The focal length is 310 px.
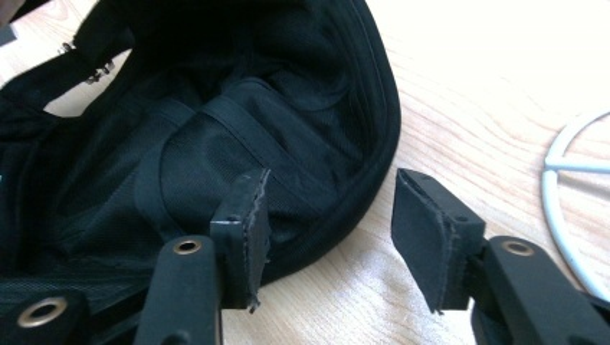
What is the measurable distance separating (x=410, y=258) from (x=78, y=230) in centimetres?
17.0

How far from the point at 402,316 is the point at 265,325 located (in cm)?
5.6

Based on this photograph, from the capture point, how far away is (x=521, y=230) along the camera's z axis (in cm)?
13.1

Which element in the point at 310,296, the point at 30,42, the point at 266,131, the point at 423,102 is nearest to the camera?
the point at 310,296

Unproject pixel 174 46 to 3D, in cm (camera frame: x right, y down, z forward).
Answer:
(-8.1, -7.9, 19.5)

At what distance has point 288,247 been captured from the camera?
120mm

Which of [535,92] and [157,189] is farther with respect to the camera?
[535,92]

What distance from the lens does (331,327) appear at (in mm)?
125

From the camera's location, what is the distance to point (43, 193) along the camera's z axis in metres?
0.177

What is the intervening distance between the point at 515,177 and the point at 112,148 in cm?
22.0

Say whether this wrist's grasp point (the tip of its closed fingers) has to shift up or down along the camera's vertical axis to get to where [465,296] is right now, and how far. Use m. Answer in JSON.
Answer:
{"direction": "down", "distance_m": 0.023}

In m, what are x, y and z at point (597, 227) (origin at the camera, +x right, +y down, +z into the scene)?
(0.120, 0.023, 0.127)

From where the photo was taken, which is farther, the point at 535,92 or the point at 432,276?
the point at 535,92

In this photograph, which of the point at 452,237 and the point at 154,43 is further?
the point at 154,43

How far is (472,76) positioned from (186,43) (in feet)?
0.570

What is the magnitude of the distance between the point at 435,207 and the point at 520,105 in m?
0.126

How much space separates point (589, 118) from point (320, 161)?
13.2cm

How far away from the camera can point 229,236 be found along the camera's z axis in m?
0.070

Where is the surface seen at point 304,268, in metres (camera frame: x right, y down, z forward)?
(0.000, 0.040, 0.129)

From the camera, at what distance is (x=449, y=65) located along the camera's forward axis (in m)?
0.187

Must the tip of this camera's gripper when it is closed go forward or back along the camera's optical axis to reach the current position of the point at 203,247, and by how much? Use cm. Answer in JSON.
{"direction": "back", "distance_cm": 4.5}

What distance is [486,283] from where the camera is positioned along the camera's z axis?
65 mm

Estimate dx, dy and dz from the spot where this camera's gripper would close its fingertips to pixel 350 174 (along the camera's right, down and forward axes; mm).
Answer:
(13, -5, 38)

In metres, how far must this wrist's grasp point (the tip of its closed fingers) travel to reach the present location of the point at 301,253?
0.027

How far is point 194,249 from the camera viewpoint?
0.067 metres

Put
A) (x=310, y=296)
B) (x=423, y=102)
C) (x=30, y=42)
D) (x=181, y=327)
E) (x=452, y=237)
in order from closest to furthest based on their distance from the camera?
(x=181, y=327)
(x=452, y=237)
(x=310, y=296)
(x=423, y=102)
(x=30, y=42)

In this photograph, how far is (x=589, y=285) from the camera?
0.114 metres
